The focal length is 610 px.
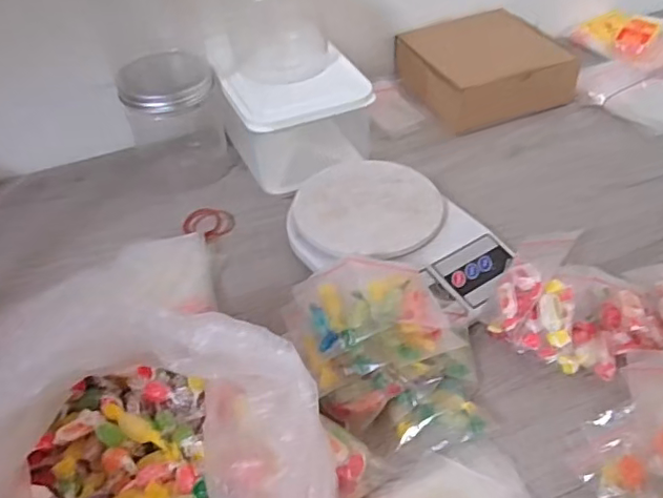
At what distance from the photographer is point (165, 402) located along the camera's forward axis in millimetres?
410

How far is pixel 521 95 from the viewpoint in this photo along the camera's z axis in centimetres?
72.0

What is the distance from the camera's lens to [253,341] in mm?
349

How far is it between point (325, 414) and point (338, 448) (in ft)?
0.114

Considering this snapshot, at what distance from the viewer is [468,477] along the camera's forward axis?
383 mm

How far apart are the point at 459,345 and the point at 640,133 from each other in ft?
1.334

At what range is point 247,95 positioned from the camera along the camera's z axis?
604mm

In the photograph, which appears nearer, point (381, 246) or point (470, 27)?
point (381, 246)

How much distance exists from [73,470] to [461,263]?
334 mm

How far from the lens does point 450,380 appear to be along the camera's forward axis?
0.429 metres

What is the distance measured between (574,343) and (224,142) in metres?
0.421

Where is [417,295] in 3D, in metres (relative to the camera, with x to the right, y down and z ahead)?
(0.059, 0.033, 0.408)

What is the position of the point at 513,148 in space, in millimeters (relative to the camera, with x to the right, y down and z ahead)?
(202, -108, 677)

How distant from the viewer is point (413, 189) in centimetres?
57.2

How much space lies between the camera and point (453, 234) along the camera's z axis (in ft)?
1.780

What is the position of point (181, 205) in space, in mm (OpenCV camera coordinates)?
(-152, -41, 646)

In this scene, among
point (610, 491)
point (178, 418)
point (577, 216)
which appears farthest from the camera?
point (577, 216)

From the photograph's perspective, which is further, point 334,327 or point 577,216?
point 577,216

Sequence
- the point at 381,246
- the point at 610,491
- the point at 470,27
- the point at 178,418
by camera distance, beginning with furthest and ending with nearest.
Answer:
the point at 470,27 > the point at 381,246 > the point at 178,418 > the point at 610,491

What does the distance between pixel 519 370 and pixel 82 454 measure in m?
0.314

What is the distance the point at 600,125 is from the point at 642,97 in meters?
0.076

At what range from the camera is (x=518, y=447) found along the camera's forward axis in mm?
397

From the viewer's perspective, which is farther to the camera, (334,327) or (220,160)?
(220,160)
